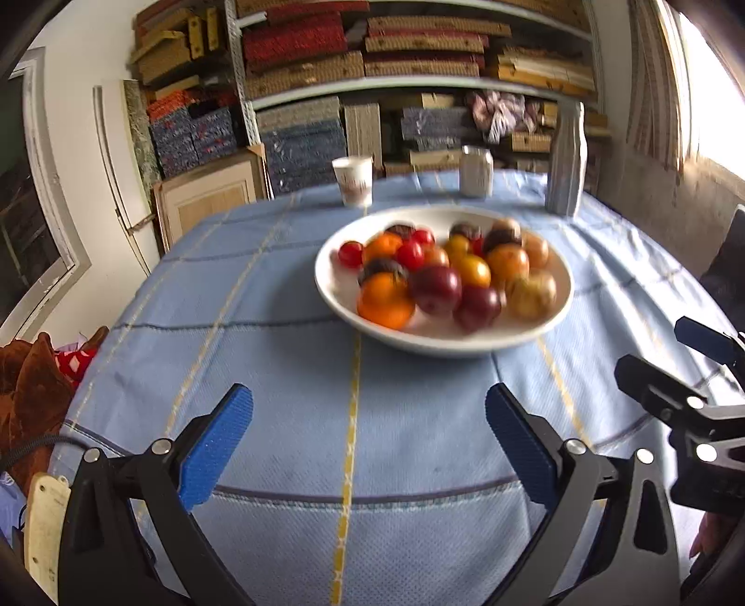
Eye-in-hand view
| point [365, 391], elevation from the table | 0.0 inches. |
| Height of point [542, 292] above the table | 1.7 inches. |
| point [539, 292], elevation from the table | 1.7 inches. |
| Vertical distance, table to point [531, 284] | 1.8 inches. |
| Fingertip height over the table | 2.6 inches. |
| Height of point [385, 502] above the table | 0.0 inches. |
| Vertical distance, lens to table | 6.9 inches. |
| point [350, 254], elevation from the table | 1.2 inches. |
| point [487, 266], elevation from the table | 1.5 inches. |
